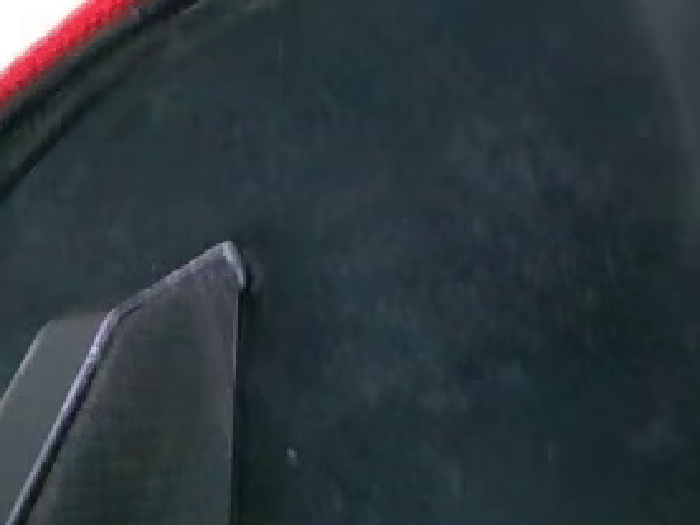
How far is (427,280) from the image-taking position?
0.104m

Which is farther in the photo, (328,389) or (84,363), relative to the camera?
(328,389)

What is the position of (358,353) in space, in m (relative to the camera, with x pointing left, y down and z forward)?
(-0.001, 0.009, 0.104)

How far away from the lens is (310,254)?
0.348 feet

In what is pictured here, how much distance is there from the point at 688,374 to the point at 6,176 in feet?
0.235

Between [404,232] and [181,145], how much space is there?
25mm

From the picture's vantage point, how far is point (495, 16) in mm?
105

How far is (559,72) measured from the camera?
0.105 meters

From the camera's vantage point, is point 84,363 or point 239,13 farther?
point 239,13

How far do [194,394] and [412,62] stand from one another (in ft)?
0.139

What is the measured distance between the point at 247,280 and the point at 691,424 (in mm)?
47

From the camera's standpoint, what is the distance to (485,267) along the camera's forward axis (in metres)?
0.104

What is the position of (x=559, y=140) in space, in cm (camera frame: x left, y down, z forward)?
(-2.2, -1.3, 10.5)

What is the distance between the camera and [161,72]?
0.347ft

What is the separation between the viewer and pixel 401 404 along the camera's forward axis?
0.335 feet

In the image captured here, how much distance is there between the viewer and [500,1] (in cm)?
10.5

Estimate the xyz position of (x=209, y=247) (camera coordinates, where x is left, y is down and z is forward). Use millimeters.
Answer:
(14, -2, 106)

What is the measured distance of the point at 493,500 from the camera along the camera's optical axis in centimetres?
9.9

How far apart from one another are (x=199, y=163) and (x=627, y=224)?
1.78 inches
